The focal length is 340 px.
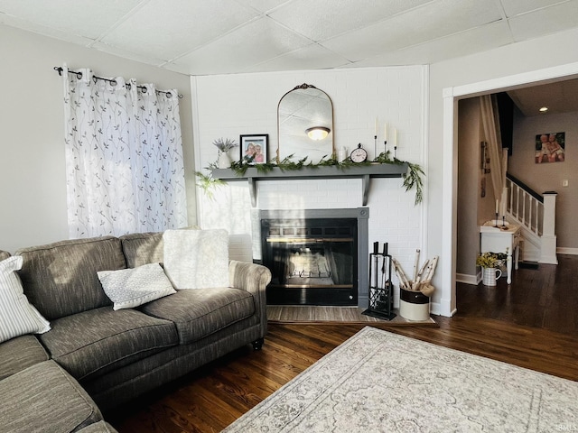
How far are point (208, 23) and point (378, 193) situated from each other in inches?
81.0

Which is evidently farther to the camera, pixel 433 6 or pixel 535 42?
pixel 535 42

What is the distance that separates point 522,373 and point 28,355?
9.08 feet

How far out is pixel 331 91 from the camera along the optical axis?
3.29 meters

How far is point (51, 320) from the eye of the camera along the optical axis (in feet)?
6.68

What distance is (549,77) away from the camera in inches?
102

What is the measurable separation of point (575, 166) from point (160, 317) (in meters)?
6.96

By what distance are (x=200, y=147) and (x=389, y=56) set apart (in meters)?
1.97

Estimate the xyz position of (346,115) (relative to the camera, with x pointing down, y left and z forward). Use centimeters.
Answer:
(-99, -56, 329)

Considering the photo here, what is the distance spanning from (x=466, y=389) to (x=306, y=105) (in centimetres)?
261

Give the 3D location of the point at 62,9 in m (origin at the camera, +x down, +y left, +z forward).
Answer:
(-1.28, 1.39, 2.09)

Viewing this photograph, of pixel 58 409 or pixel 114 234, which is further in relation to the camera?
pixel 114 234

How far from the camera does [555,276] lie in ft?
15.0

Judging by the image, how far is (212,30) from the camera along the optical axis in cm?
240

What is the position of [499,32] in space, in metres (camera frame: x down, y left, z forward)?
(-1.36, -1.55, 2.51)

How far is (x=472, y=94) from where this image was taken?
2.97m

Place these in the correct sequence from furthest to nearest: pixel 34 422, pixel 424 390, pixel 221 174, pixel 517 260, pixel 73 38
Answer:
pixel 517 260 → pixel 221 174 → pixel 73 38 → pixel 424 390 → pixel 34 422

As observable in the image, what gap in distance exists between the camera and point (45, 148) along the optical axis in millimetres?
2502

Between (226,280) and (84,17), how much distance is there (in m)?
2.03

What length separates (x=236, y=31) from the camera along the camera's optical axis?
7.96ft

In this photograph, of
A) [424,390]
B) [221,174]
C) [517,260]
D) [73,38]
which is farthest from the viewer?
[517,260]

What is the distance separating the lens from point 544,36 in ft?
8.43

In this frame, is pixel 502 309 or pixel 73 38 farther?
pixel 502 309
